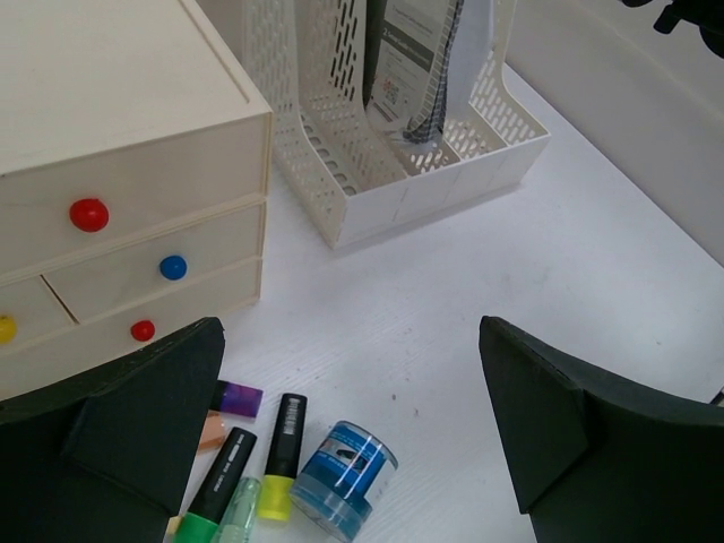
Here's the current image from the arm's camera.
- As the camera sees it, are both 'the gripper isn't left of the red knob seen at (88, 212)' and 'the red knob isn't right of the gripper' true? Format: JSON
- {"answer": "yes"}
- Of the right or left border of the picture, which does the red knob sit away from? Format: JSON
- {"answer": "right"}
